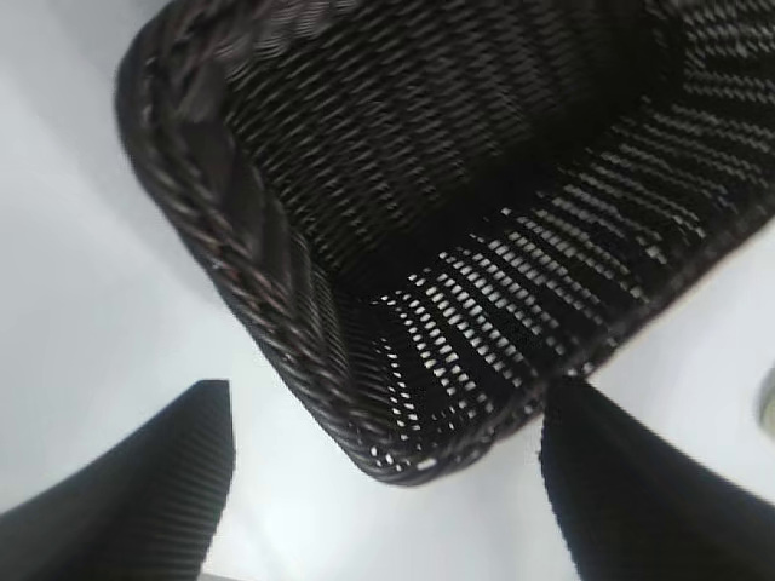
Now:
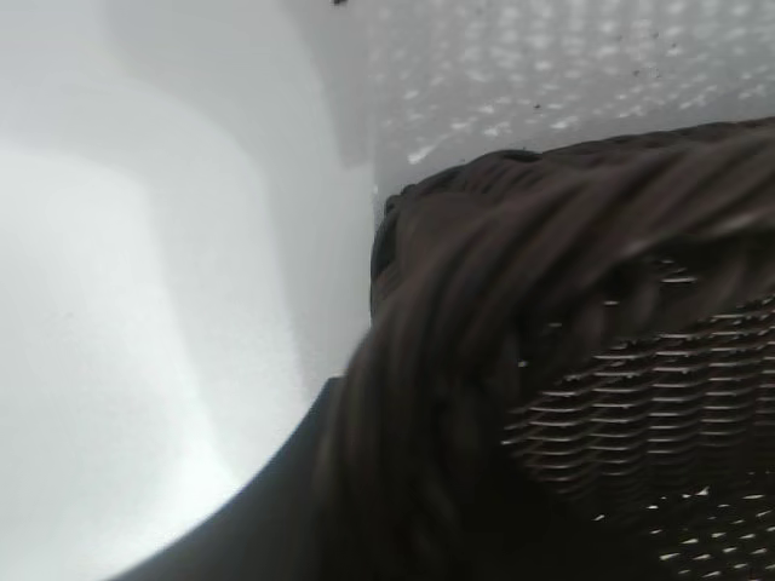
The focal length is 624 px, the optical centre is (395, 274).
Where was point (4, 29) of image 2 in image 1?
out of view
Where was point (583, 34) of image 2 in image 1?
out of view
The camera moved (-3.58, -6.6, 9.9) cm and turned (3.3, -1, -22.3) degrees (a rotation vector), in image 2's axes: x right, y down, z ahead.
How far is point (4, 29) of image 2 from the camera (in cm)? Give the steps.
Same point in image 1: out of view, so can't triangulate
Estimated depth ≈ 12.9 cm
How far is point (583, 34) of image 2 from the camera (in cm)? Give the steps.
Same point in image 1: out of view, so can't triangulate
Estimated depth ≈ 15.6 cm
